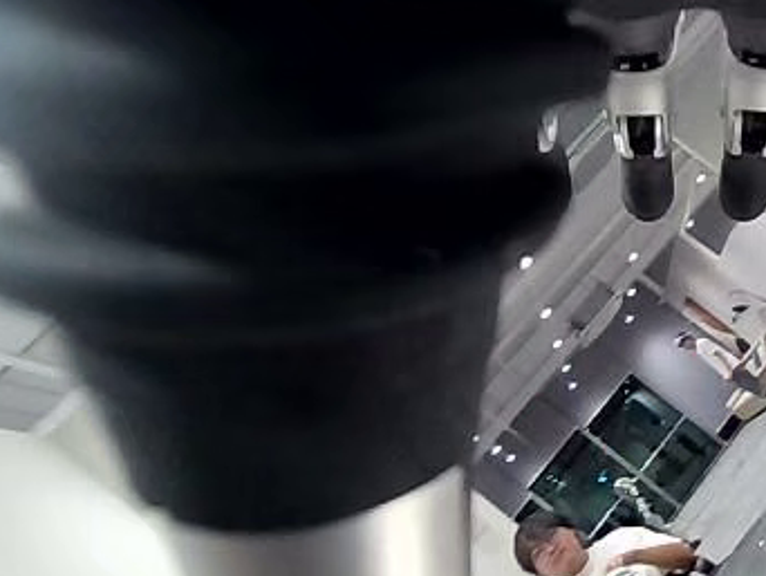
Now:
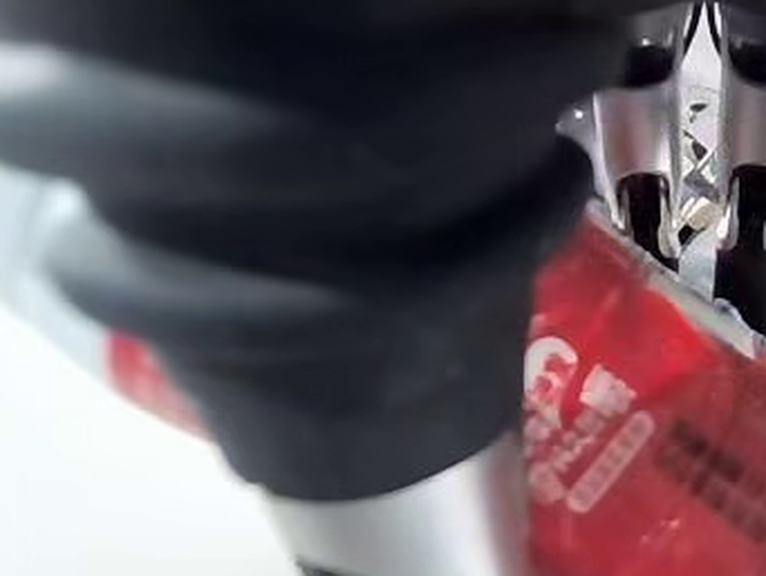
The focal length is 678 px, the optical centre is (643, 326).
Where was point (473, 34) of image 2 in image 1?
on the gripper
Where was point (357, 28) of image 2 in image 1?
on the gripper
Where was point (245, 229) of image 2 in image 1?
on the gripper
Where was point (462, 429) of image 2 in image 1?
on the gripper
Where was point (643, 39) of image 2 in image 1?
on the gripper
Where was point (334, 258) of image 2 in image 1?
on the gripper
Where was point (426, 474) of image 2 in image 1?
on the gripper
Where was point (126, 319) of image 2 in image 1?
on the gripper
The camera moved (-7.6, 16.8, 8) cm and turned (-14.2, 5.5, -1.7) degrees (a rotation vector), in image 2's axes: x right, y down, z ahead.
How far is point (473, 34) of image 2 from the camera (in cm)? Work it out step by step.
In image 1: it moves with the camera, so can't triangulate
Depth by eye: about 5.2 cm
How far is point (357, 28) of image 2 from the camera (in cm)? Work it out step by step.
In image 1: it moves with the camera, so can't triangulate
Depth by eye: about 4.7 cm
